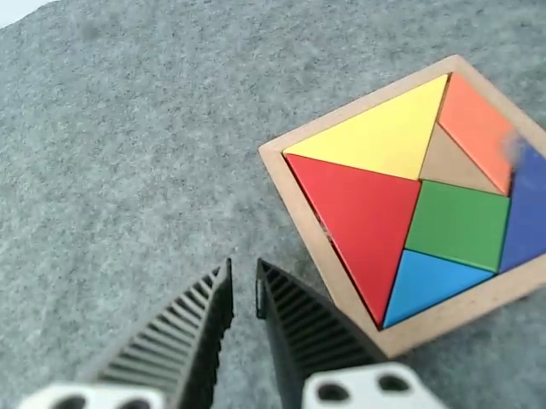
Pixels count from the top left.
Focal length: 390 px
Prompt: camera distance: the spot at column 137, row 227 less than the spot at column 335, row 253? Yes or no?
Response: no

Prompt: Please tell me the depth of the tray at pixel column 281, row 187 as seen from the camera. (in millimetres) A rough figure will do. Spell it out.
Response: one hundred eighty-six millimetres

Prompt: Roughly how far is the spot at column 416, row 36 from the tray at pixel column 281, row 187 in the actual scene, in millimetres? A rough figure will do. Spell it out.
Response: one hundred twenty millimetres

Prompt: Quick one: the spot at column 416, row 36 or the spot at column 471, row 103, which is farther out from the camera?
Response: the spot at column 416, row 36

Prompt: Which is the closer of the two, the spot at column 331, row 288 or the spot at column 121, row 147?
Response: the spot at column 331, row 288

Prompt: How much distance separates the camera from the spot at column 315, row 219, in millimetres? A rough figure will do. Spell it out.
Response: one hundred seventy-four millimetres

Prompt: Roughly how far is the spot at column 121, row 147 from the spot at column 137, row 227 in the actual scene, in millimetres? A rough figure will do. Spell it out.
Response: sixty-three millimetres

